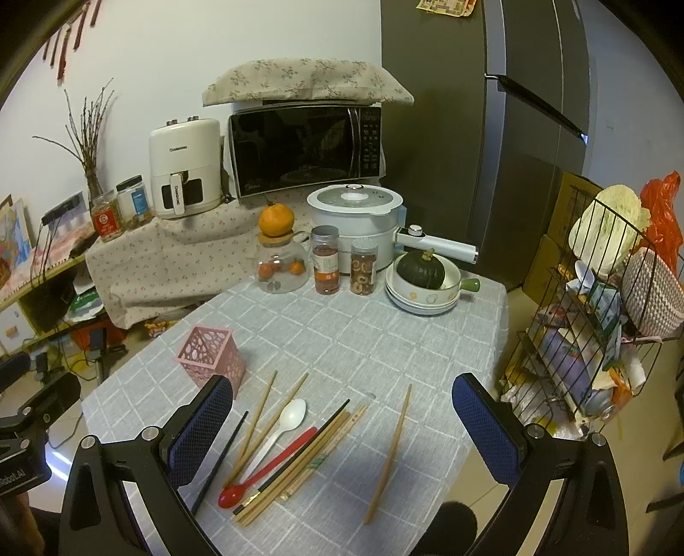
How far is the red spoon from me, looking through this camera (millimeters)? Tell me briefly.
In this image, the depth of the red spoon is roughly 298 mm.
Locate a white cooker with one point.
(355, 223)
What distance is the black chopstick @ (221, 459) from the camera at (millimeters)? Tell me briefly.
The camera is separated from the black chopstick @ (221, 459) by 303 mm.
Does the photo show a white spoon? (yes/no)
yes
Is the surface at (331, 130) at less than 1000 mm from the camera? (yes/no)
yes
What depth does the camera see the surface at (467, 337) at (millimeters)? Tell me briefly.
The distance from the camera to the surface at (467, 337) is 489 mm.
